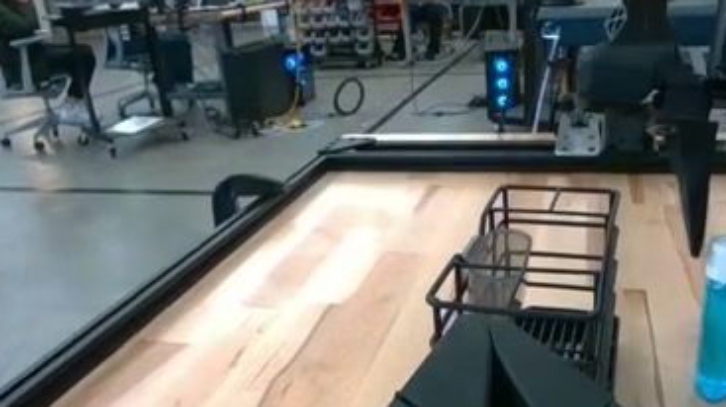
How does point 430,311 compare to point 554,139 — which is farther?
point 554,139

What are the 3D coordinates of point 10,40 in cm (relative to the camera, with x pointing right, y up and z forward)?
(-194.4, 90.2, 380.0)

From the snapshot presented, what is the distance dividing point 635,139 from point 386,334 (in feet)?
1.441

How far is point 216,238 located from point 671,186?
1.591 feet

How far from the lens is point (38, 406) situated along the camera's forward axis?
42.5 centimetres

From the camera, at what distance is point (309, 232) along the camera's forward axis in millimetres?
659

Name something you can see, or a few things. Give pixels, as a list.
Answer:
- black wire basket (531, 277)

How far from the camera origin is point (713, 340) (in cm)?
35.3

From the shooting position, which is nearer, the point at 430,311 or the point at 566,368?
the point at 566,368

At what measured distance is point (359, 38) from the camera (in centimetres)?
459.0

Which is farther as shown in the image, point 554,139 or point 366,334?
point 554,139

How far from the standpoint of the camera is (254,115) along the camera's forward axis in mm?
4023

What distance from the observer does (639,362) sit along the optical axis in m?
0.406

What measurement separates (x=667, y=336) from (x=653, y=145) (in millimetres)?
365

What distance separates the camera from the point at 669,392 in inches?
14.82

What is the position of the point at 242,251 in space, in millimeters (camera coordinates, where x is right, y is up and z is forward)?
(-113, -47, 627)

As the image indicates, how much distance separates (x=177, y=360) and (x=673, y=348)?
0.348 meters

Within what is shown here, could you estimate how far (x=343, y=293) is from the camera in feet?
1.749
